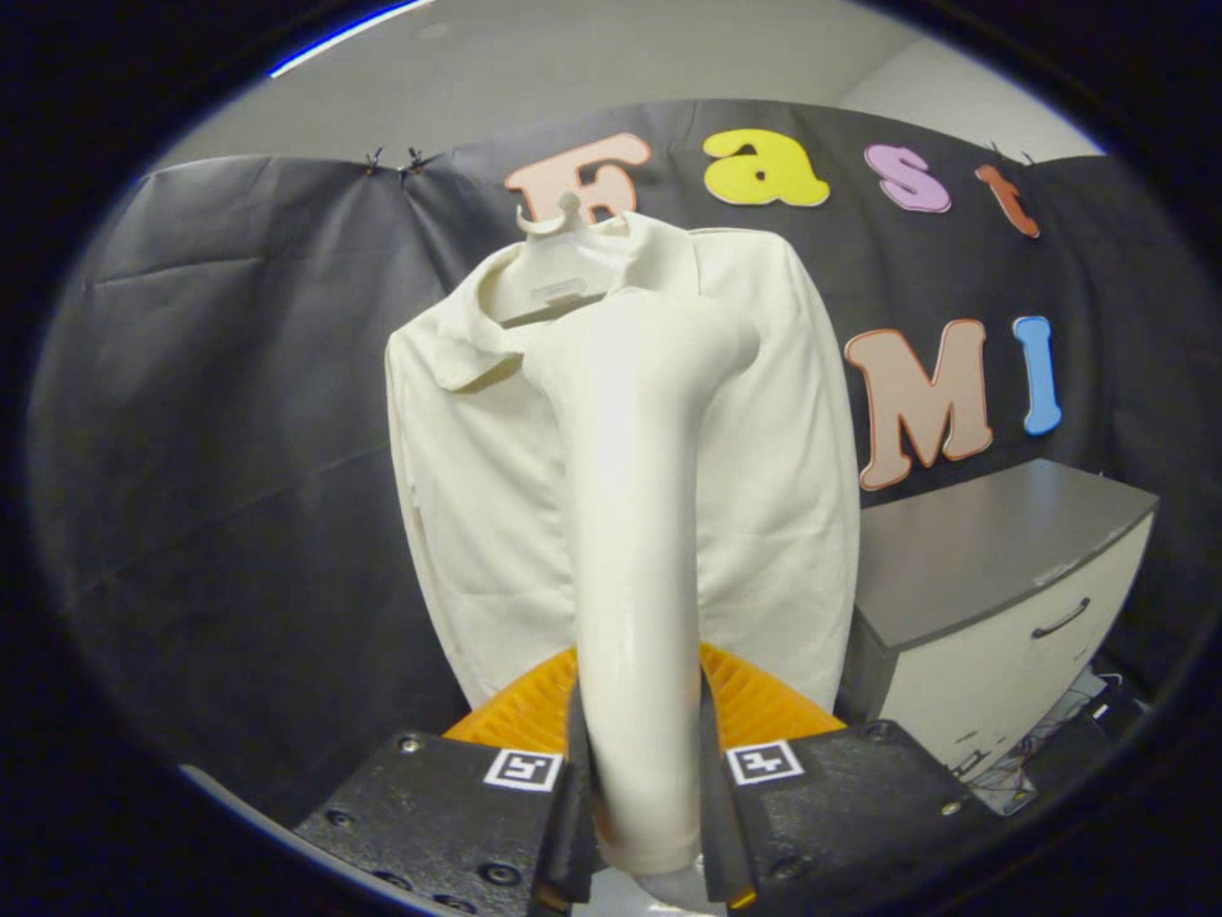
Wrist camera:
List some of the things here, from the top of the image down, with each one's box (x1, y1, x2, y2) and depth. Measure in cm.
orange letter: [504, 132, 652, 223], 55.2 cm
white clothes hanger: [480, 191, 629, 326], 30.3 cm
white shirt: [386, 213, 859, 709], 32.2 cm
orange letter: [844, 320, 993, 490], 62.0 cm

